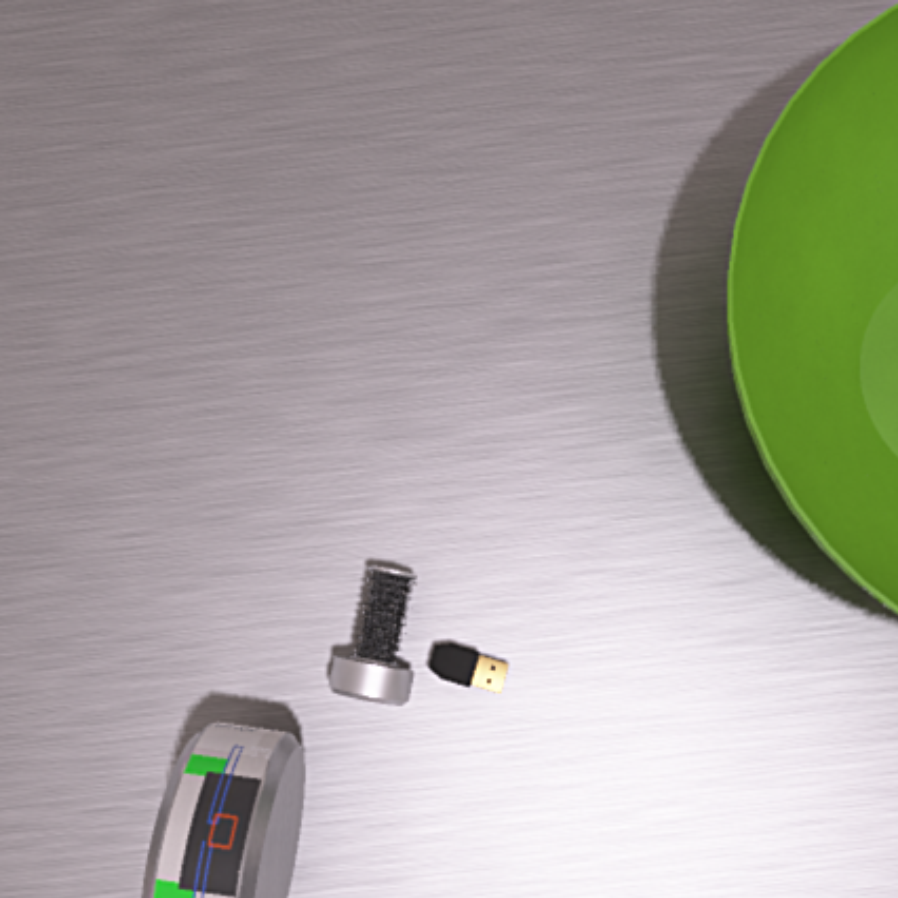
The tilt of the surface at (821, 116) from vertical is 29°.
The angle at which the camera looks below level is 79°.
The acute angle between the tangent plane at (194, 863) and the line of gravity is 84°.
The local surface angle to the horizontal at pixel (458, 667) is 1°.
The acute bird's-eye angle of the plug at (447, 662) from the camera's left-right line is 17°.
